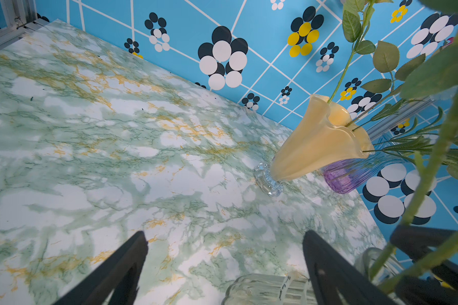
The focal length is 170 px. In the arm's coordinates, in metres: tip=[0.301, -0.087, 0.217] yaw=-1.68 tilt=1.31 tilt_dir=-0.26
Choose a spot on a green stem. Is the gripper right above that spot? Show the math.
Green stem: at (409, 272)
Going straight down, the gripper lands at: (141, 291)
Error right in the image ≈ 0.097 m
Error up in the image ≈ -0.012 m (as if seen from straight overhead; perspective puts the point's pixel above the landing spot)
Image right, in the arm's axes = (cos(yaw), sin(yaw)) = (cos(-1.68), sin(-1.68)) = (-0.109, -0.994)
Image up, in the arm's axes = (-sin(yaw), cos(yaw)) = (0.994, -0.109)
Move = error right * image right + error up * image up = 0.097 * (-0.109, -0.994) + (-0.012) * (0.994, -0.109) = (-0.023, -0.095) m
Goal = tip + move = (0.301, -0.087) + (-0.023, -0.095) = (0.278, -0.182) m
Distance to move = sqrt((-0.023)^2 + (-0.095)^2) = 0.098 m
Lined up (within 0.02 m)? 0.098 >= 0.02, so no
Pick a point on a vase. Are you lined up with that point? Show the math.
Vase: at (321, 142)
Going straight down, the gripper lands at: (141, 291)
Error right in the image ≈ 0.211 m
Error up in the image ≈ 0.190 m
Image right, in the arm's axes = (cos(yaw), sin(yaw)) = (cos(-1.68), sin(-1.68)) = (-0.109, -0.994)
Image up, in the arm's axes = (-sin(yaw), cos(yaw)) = (0.994, -0.109)
Move = error right * image right + error up * image up = 0.211 * (-0.109, -0.994) + 0.190 * (0.994, -0.109) = (0.166, -0.230) m
Goal = tip + move = (0.301, -0.087) + (0.166, -0.230) = (0.467, -0.317) m
Distance to move = sqrt(0.166^2 + (-0.230)^2) = 0.284 m
Lined up (within 0.02 m)? 0.284 >= 0.02, so no
